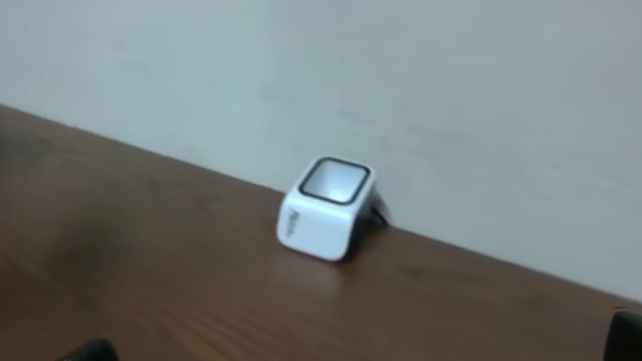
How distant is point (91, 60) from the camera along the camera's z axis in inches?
32.17

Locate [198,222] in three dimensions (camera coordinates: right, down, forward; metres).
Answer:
(-0.151, 0.053, 0.598)

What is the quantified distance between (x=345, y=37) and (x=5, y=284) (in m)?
0.452

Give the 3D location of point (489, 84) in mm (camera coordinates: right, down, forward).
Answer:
(196, -112, 544)

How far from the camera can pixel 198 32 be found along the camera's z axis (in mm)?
705

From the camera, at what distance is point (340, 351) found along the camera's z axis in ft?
1.333

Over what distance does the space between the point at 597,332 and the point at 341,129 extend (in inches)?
15.28

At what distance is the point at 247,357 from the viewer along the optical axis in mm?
388

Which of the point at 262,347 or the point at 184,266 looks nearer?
the point at 262,347

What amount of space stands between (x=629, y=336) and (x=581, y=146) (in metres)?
0.502

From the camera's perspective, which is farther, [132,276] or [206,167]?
[206,167]

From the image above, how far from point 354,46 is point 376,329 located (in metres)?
0.352

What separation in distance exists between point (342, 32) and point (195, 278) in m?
0.348

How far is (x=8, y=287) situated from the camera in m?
0.438

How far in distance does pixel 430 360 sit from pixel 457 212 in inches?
9.53

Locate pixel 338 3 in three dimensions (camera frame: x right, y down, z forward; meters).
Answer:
(0.023, -0.221, 0.598)

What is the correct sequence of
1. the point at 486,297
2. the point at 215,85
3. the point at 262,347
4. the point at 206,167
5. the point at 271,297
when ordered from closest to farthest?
the point at 262,347 → the point at 271,297 → the point at 486,297 → the point at 215,85 → the point at 206,167

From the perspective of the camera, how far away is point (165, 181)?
705mm

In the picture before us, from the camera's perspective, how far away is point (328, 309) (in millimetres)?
464

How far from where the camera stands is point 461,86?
55.9cm

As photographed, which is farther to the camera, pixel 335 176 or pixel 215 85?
pixel 215 85

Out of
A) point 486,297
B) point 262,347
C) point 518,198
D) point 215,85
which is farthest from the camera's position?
point 215,85

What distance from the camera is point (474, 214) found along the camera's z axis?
0.596m
